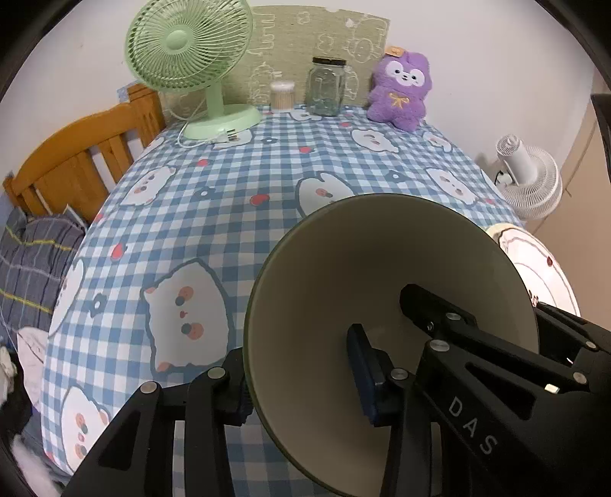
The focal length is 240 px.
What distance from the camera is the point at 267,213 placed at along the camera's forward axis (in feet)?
0.813

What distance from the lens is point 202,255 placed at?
211mm

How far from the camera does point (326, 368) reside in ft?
0.352

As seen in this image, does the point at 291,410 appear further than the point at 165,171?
No

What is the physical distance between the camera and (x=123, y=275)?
0.191m

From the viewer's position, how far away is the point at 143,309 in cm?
17.4

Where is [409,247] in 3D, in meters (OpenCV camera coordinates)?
(0.054, -0.010, 0.117)

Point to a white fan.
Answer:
(531, 176)

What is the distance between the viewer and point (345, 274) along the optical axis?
11.8cm

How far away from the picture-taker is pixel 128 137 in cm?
44.3

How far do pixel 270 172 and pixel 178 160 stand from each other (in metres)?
0.173

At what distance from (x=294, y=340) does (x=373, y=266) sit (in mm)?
58

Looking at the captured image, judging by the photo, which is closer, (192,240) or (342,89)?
(192,240)

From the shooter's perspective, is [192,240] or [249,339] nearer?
[249,339]

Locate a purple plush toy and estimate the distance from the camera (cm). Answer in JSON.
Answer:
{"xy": [401, 92], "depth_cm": 37.8}

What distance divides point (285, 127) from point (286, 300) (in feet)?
1.356

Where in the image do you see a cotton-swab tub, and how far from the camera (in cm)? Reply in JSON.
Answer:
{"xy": [283, 96], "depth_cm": 40.7}

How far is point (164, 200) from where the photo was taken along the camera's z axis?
0.847ft

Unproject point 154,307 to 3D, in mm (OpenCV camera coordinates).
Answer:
(-139, 36, 176)

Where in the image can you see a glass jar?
(327, 86)

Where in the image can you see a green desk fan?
(191,69)

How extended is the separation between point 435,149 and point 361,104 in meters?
0.242
